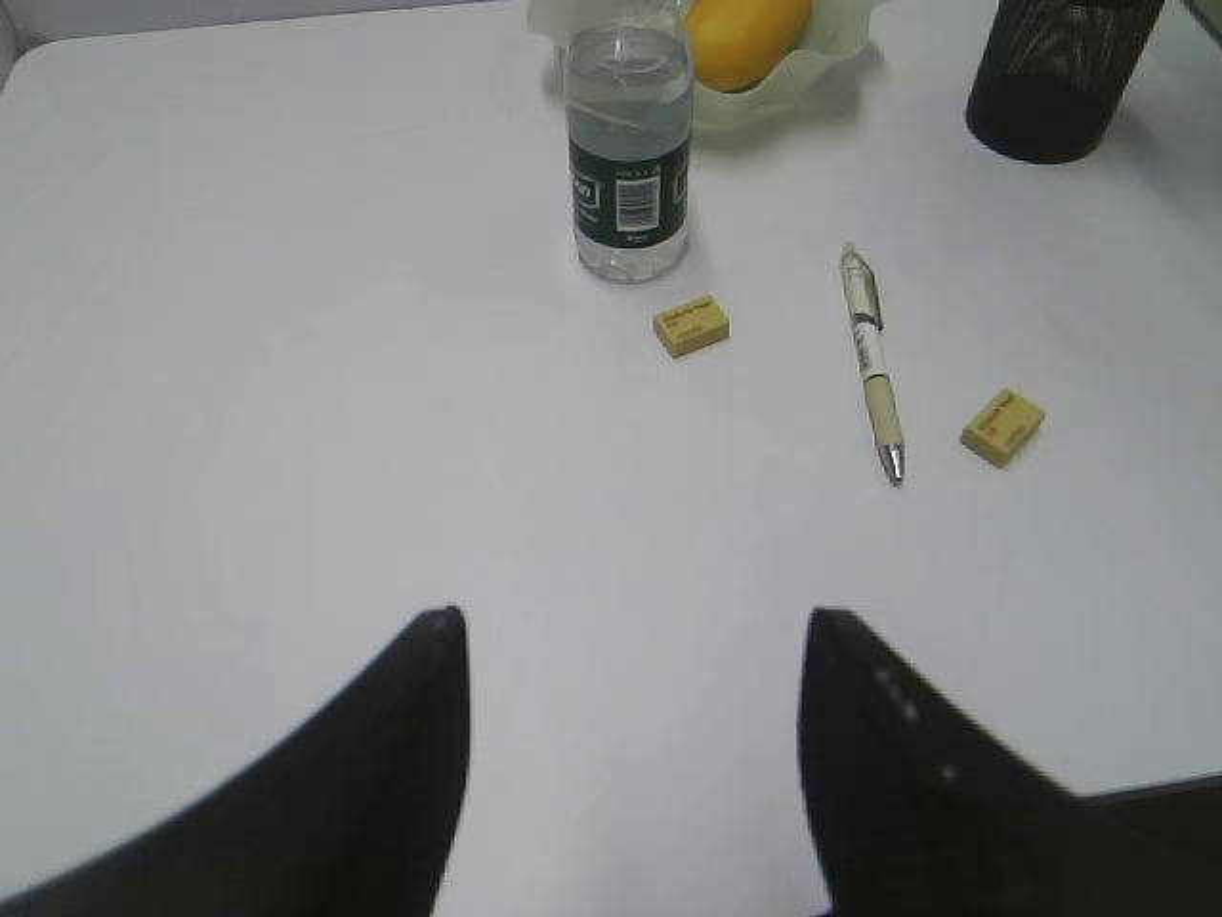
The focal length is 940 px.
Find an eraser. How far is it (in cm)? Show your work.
Pixel: (999, 430)
Endpoints: (983, 410), (1022, 444)
Size in pixels = √((1022 − 983)² + (444 − 410)²) = 52 px
Actual size ≈ 2.1 cm
Distance from the camera = focal length × actual size ÷ size in pixels = 940 × 2.1 ÷ 52 = 38.0 cm
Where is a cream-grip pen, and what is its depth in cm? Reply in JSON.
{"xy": [854, 272], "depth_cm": 47.4}
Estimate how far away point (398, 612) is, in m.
0.37
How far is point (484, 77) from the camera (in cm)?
60.4
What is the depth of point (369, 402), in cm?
44.0
